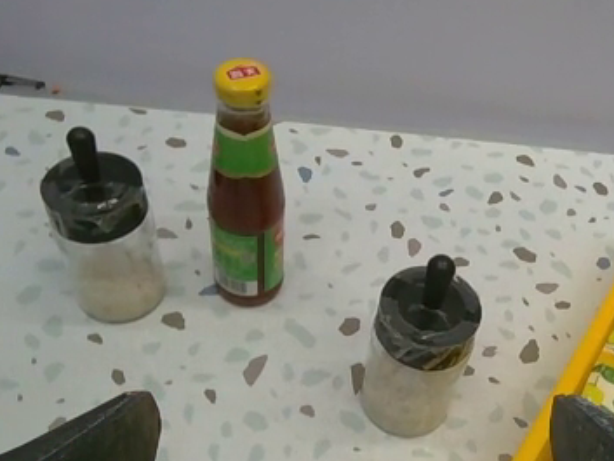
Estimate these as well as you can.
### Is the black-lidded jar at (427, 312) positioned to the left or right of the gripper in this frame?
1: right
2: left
1

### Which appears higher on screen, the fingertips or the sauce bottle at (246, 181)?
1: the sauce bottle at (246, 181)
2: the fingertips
1

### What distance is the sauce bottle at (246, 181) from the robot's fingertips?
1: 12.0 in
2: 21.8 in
1

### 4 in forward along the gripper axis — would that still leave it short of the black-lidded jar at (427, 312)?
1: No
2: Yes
2

